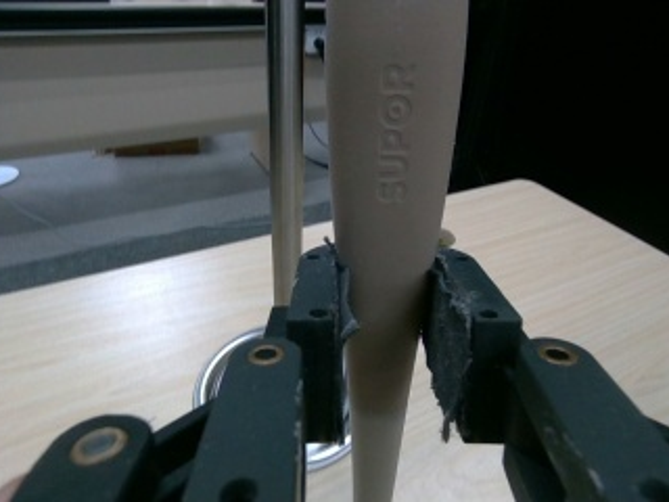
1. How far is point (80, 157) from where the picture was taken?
approximately 185.3 centimeters
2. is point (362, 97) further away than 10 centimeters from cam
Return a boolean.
false
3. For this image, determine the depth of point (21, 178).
approximately 168.1 centimeters
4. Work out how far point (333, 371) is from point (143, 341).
approximately 36.8 centimeters
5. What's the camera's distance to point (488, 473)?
approximately 32.3 centimeters
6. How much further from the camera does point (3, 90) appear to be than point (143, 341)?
approximately 72.9 centimeters
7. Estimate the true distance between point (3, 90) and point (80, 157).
approximately 75.3 centimeters
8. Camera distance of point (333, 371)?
approximately 7.8 centimeters
